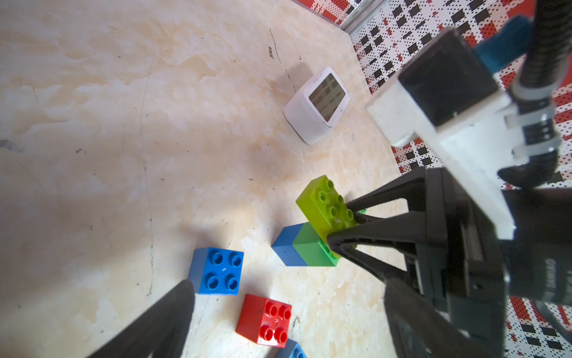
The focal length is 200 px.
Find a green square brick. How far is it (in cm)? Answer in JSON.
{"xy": [312, 251], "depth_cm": 19.6}
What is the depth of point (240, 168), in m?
0.243
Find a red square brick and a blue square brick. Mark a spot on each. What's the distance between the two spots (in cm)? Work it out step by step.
Red square brick: pixel (264, 319), depth ~ 17.3 cm
Blue square brick: pixel (216, 270), depth ~ 15.8 cm
Difference in the image plane ~ 5.8 cm
Depth difference = 17.3 - 15.8 = 1.5 cm
Distance = sqrt(difference in the image plane**2 + depth difference**2) = sqrt(5.8**2 + 1.5**2) = 6.0 cm
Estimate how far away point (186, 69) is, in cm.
23.2
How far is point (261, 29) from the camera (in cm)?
34.3
